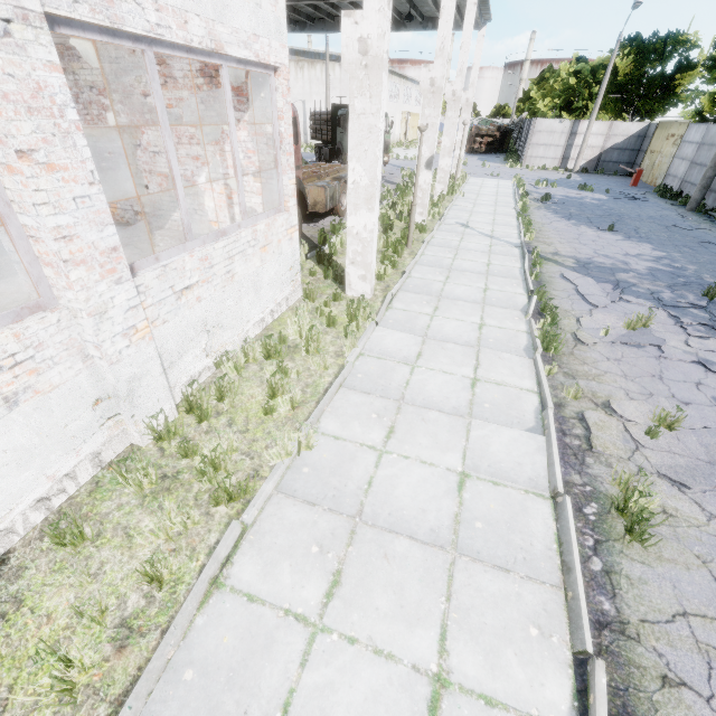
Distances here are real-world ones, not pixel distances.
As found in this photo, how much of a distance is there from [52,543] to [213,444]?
63.5 inches

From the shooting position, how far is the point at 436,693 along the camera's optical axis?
8.71ft

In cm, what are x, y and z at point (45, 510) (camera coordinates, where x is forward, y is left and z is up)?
(365, 319, -156)

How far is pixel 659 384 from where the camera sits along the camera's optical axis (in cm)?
593

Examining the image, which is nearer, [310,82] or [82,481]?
[82,481]

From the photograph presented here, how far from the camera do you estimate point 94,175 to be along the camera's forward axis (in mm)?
3229

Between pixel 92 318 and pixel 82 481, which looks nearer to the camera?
pixel 92 318

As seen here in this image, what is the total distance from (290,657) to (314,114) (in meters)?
31.1

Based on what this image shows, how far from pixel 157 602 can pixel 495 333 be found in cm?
655

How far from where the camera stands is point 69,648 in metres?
2.79

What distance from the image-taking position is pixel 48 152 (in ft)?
9.39

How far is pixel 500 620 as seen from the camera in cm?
305

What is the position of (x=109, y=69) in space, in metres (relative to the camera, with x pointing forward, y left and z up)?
(6.68, 4.65, 5.38)

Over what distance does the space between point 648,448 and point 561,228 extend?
485 inches

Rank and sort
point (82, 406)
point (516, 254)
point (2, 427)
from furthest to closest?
point (516, 254) > point (82, 406) > point (2, 427)

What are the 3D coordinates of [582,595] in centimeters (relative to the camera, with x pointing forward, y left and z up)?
(310, -194, -206)

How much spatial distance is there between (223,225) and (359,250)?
2.96 m

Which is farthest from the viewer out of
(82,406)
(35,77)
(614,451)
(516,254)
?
(516,254)

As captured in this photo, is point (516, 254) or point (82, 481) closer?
point (82, 481)

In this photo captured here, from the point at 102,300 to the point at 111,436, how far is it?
1680 millimetres

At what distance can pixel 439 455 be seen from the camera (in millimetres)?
4512

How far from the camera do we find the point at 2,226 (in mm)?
2992

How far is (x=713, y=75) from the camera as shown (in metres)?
26.4
